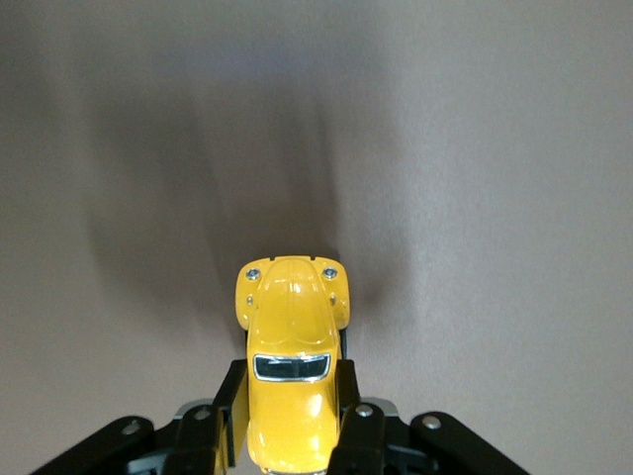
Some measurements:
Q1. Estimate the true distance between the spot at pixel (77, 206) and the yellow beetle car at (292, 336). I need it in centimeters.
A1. around 10.9 centimeters

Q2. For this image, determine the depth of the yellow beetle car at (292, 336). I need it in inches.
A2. around 5.5 inches

